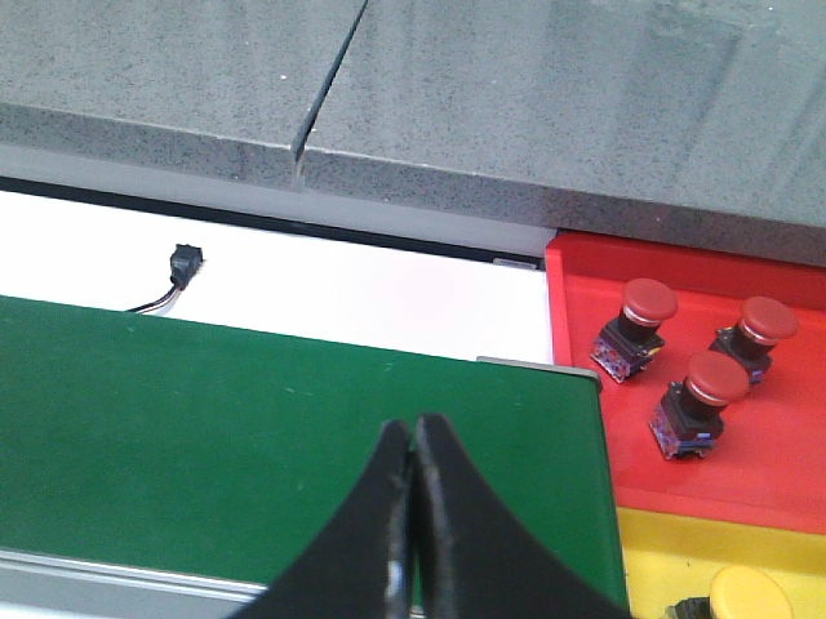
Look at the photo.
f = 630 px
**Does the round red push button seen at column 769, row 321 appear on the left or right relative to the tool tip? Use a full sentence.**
The round red push button seen at column 769, row 321 is positioned to the gripper's right.

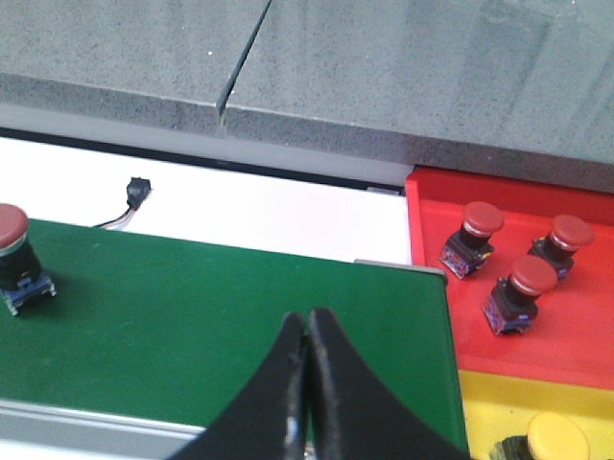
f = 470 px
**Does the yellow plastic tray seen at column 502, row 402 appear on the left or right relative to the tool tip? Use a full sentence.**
The yellow plastic tray seen at column 502, row 402 is positioned to the gripper's right.

